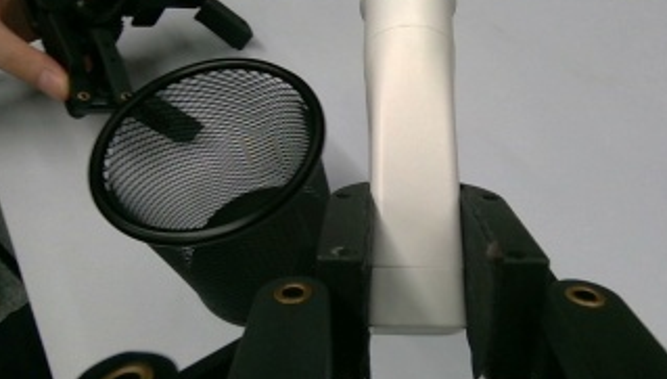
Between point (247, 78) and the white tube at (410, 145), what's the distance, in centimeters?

Roughly 11.8 cm in a straight line.

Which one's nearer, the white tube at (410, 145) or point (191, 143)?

The white tube at (410, 145) is nearer the lens.

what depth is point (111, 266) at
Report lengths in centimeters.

It's 26.6 cm away.

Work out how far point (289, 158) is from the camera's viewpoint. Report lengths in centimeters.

Maybe 24.0 cm.

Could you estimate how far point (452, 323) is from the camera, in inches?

About 3.4 in.

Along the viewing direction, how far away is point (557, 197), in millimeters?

That's 252 mm.

